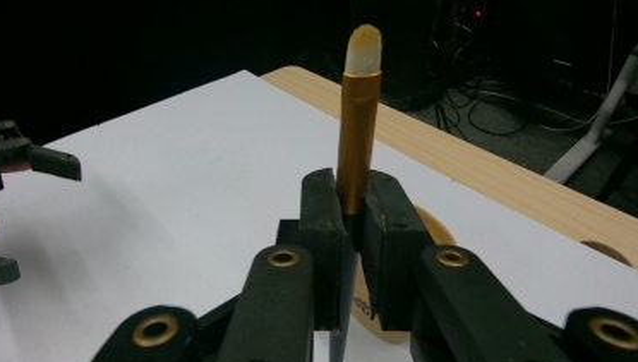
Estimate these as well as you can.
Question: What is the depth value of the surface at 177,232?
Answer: around 0.361 m

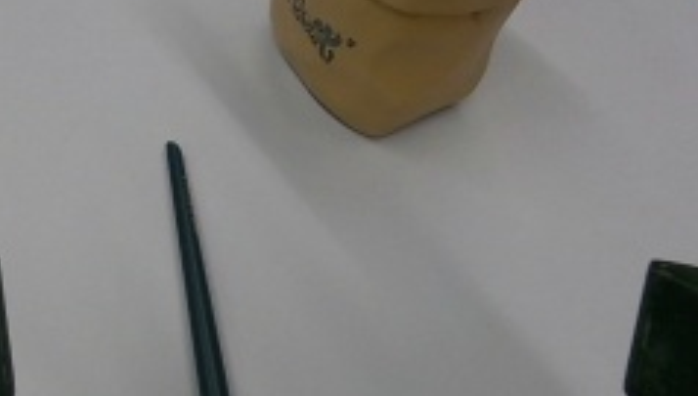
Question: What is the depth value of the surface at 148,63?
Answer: around 0.243 m

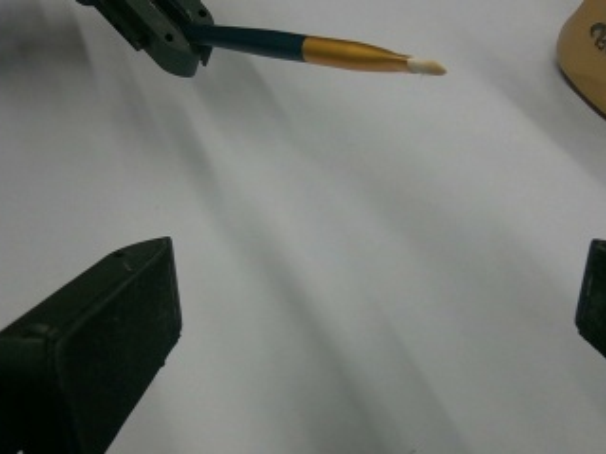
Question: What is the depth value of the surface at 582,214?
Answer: around 0.167 m

